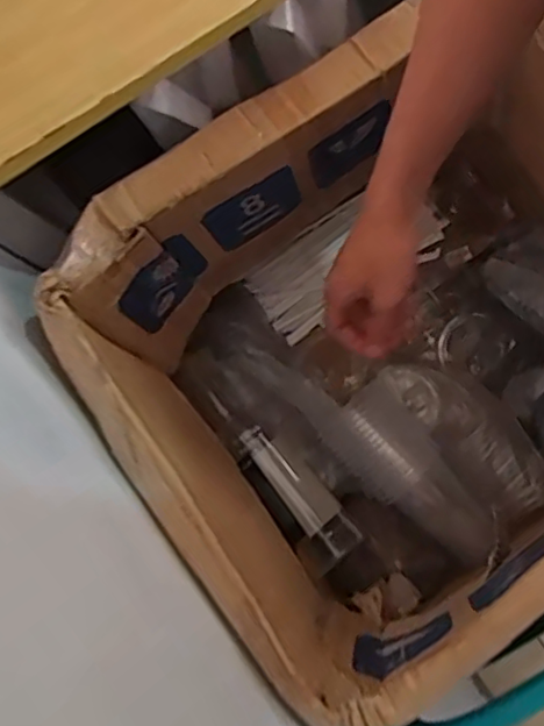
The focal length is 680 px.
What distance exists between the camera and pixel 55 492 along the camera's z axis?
46.1 cm

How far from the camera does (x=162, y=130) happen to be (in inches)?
22.76

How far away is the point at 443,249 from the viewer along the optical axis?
0.874 metres

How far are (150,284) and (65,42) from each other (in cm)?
19.4

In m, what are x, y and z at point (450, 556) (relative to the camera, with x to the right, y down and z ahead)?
(0.199, 0.209, 0.736)

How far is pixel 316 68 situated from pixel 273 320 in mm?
384

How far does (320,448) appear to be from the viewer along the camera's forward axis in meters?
0.806

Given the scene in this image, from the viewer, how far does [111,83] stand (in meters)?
0.481

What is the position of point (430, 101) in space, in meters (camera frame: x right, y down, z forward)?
(0.105, -0.172, 0.423)

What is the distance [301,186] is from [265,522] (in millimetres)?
304

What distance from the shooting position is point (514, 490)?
0.735 m

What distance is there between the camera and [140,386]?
2.060 feet

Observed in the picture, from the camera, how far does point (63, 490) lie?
0.465 m

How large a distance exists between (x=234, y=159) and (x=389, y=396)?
0.379 meters

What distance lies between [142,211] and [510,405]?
500mm

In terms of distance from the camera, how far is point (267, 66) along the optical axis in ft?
1.988

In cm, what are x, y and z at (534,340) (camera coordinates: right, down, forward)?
(33.3, -3.1, 81.3)
